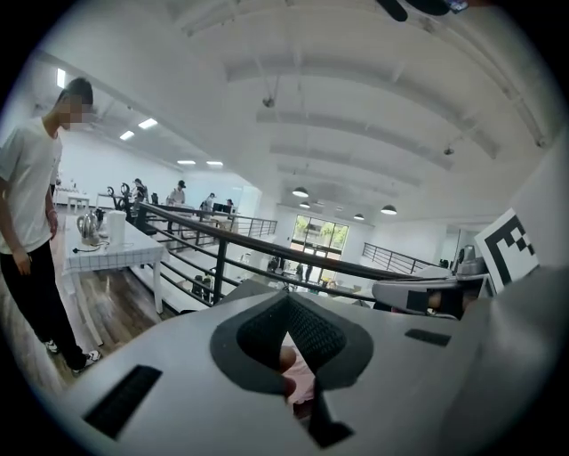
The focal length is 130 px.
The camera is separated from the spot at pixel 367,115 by 2.1 metres.
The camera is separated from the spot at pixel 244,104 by 2.4 metres.
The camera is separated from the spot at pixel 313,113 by 2.5 metres.
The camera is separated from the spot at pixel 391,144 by 2.5 metres.
